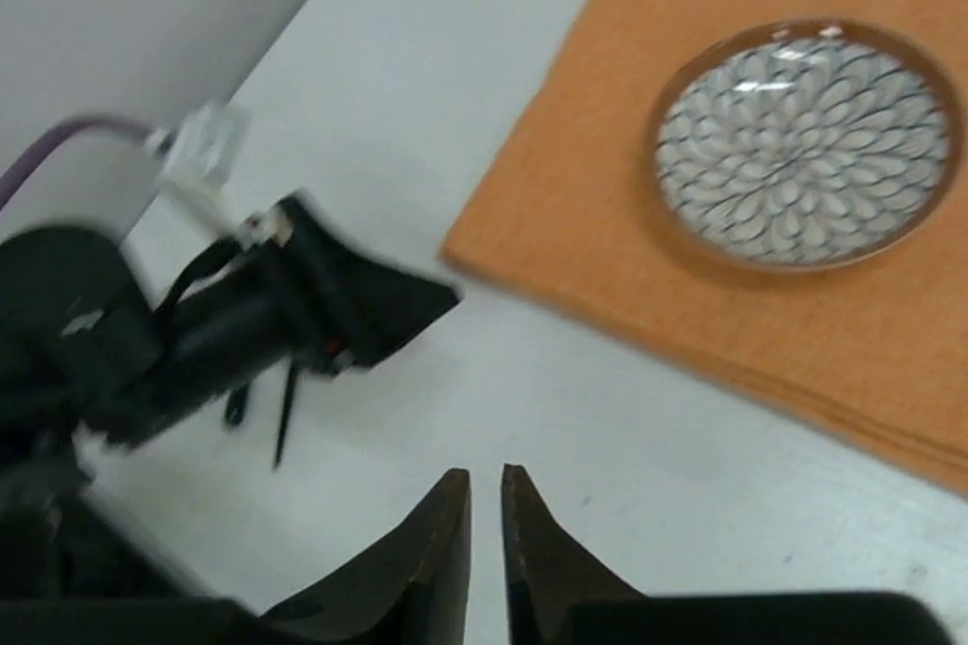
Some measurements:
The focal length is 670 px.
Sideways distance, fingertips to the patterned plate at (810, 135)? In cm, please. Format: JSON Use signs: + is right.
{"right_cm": 22.3}
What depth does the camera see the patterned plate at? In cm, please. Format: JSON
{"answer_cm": 47.2}
